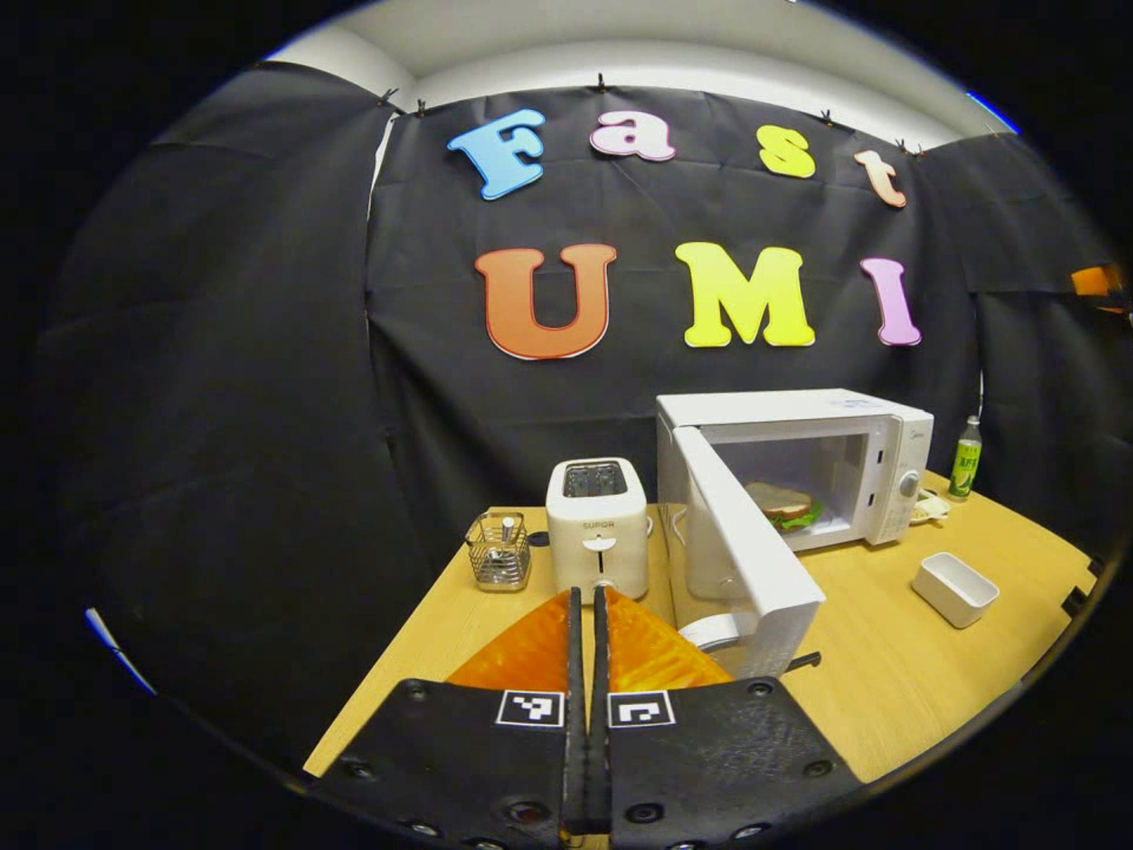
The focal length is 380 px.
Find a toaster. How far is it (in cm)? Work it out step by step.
Pixel: (597, 527)
Edges: (549, 528), (650, 528)
Size in the image = 650 − 549 = 101 px
Physical size ≈ 11.7 cm
Depth = focal length × physical size ÷ size in the image = 380 × 11.7 ÷ 101 = 44.0 cm
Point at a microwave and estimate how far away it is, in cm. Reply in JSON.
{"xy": [840, 455], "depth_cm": 52.6}
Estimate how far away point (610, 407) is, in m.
0.81
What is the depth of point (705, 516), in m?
0.24
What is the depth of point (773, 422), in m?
0.43
